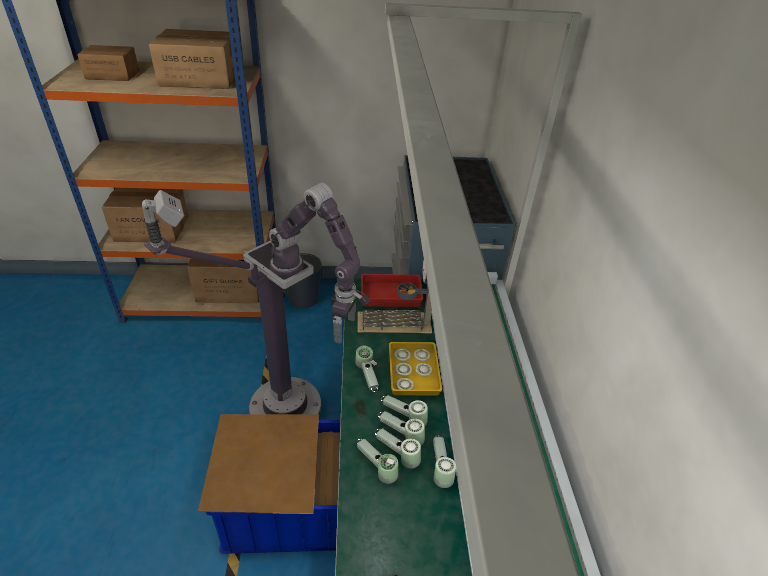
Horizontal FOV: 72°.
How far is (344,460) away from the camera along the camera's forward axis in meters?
1.66

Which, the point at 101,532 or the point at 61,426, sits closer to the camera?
the point at 101,532

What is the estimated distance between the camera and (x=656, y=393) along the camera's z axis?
129.4cm

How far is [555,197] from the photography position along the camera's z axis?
77.37 inches

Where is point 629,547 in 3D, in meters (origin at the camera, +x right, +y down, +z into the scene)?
(0.653, 0.691, 1.406)

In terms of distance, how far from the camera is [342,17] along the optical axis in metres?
2.56

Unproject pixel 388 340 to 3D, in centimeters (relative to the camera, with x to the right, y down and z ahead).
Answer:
(1.8, 20.7, 208.4)

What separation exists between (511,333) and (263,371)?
1.43m

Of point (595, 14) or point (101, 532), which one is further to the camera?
point (101, 532)

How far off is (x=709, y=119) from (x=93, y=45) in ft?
8.32

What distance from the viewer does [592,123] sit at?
166.8 cm

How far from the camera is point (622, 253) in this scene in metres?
1.47

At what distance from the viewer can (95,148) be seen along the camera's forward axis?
2.80 meters

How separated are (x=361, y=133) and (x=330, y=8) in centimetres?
64.2

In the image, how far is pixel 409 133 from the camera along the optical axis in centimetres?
96.2

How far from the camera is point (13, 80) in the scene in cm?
269.6

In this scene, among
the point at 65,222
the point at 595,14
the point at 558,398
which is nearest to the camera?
the point at 595,14

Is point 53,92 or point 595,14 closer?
point 595,14

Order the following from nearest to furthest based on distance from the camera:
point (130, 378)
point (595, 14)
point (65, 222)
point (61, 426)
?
point (595, 14) → point (61, 426) → point (130, 378) → point (65, 222)

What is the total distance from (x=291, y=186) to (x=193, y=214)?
1.984 feet

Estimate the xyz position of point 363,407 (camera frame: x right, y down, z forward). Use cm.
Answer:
(-7.1, 41.3, 182.5)

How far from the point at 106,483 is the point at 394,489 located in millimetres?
1505

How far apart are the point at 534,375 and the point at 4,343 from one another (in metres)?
2.87
